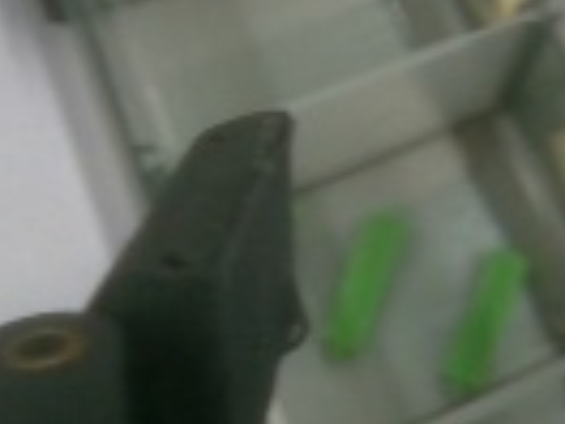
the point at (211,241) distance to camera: 3 inches.
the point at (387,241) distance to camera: 7 inches.
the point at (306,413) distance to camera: 6 inches.
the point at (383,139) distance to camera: 6 inches.
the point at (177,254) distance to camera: 3 inches.
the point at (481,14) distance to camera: 6 inches.
